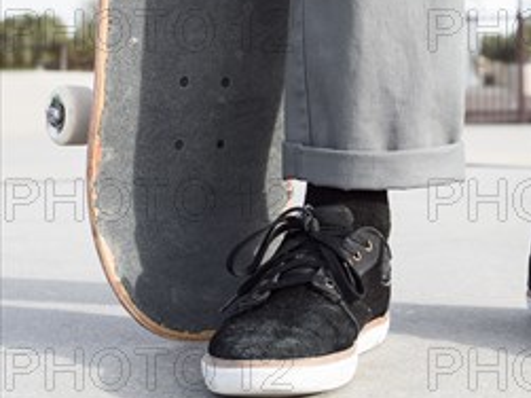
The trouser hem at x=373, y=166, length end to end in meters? My estimate is 0.18 meters.
